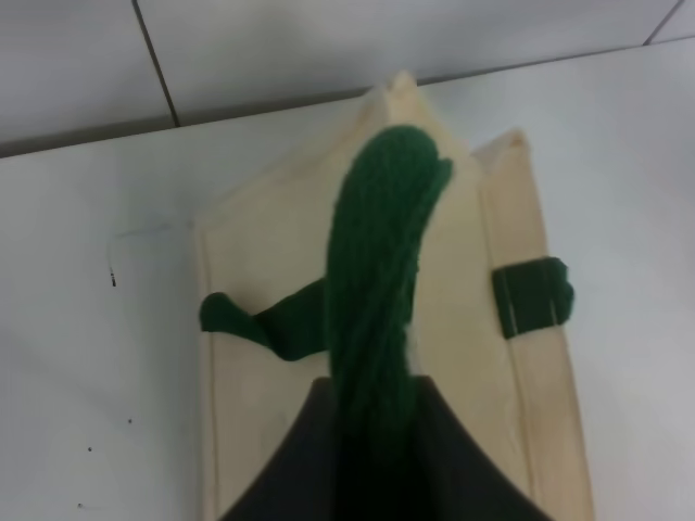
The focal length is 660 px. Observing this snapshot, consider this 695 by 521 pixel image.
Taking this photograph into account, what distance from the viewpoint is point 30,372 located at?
463 millimetres

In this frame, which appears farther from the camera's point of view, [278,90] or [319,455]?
[278,90]

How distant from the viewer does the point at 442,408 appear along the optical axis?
4.18 inches

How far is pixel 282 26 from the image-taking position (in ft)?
1.601

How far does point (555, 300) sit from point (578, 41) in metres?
0.234

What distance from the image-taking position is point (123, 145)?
512 millimetres

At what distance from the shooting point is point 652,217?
0.536 metres

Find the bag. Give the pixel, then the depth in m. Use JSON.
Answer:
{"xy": [262, 368], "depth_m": 0.454}

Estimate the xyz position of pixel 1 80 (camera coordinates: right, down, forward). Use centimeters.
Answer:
(-25.7, -13.4, 48.5)

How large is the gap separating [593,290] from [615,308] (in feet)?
0.070

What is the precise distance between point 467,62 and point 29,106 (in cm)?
35.8

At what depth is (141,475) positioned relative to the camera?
0.453m

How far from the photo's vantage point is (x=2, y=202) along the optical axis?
1.612 ft

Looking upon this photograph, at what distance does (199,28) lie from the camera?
0.474 meters

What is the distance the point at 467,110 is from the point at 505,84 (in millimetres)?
42

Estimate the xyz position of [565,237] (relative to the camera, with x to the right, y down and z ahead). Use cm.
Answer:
(16.8, -2.2, 52.5)

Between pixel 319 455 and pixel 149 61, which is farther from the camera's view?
pixel 149 61

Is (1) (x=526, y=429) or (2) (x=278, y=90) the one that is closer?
(1) (x=526, y=429)
